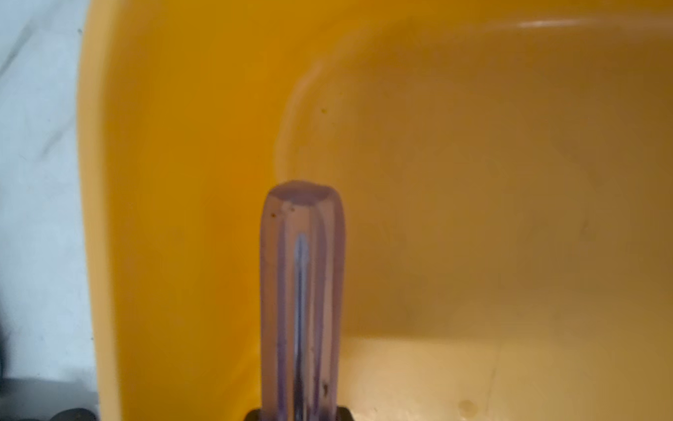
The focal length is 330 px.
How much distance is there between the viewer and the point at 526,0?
95 millimetres

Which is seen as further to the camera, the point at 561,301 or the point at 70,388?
the point at 70,388

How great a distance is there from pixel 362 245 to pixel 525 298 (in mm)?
50

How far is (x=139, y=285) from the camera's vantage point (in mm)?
60

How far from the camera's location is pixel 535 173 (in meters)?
0.101

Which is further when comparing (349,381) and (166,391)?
(349,381)

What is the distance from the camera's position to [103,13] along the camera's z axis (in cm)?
4.9

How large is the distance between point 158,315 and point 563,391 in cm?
11.8

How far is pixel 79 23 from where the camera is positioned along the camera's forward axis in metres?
0.119

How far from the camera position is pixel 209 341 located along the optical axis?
0.082 metres

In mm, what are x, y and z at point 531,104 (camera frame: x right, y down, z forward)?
(52, -26, 99)

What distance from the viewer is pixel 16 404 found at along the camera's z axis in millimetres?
151

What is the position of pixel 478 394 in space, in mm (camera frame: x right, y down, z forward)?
(45, 56, 110)

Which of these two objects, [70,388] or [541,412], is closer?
[541,412]

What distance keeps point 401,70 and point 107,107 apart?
7.8 centimetres

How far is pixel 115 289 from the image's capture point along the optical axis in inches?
2.17

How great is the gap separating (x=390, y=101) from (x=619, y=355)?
0.095 m
